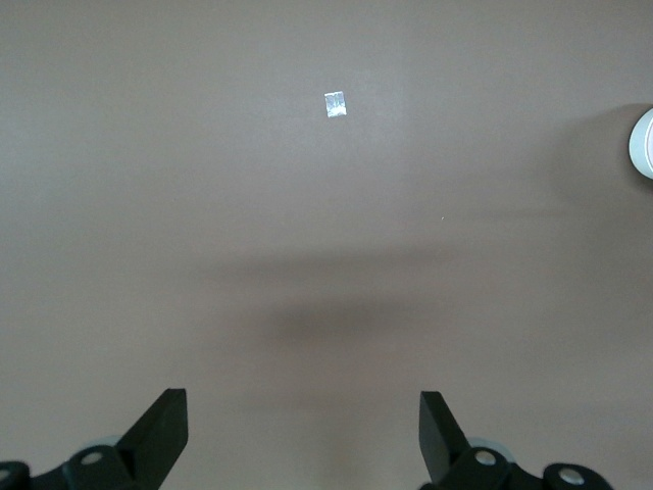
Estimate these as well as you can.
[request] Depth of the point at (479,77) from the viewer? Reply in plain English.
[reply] From the viewpoint of this photo, the point at (479,77) is 50.3 cm away.
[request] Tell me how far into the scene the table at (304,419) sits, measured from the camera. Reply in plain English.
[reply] The distance from the camera to the table at (304,419) is 60.1 cm.
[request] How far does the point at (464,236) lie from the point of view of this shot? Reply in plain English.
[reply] Relative to the camera, the point at (464,236) sits at a depth of 54.2 cm.
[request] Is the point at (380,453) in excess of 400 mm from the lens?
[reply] yep
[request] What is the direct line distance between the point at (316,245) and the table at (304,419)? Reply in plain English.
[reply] The actual distance between the point at (316,245) and the table at (304,419) is close to 27.0 cm.
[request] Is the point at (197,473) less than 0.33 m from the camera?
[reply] nope
